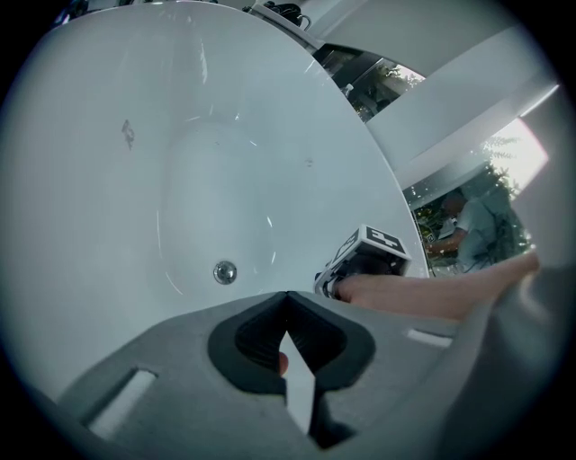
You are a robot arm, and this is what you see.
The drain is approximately 6.7 centimeters in width.
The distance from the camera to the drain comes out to 37.8 centimeters.
